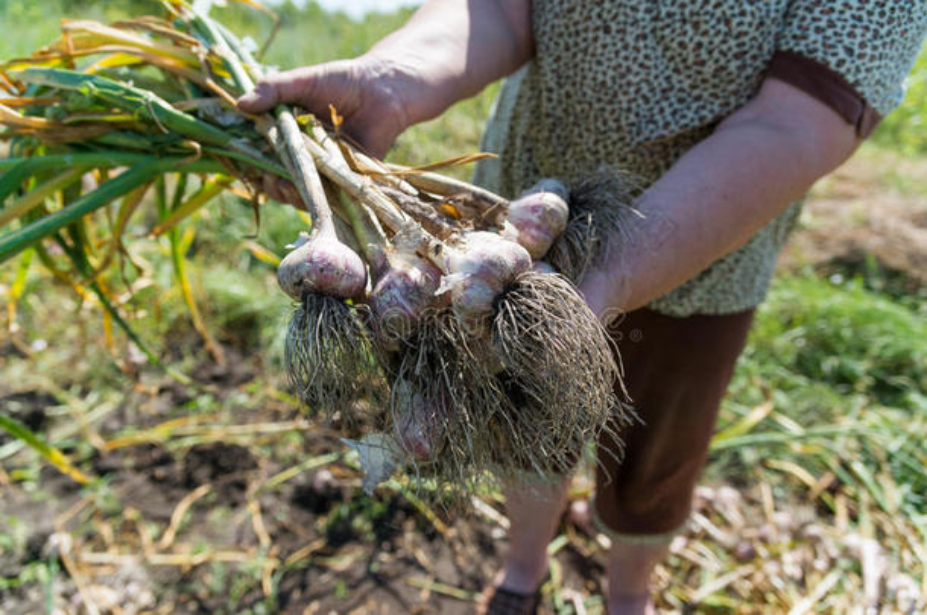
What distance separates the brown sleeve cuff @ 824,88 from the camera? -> Looks like 85.5 cm.
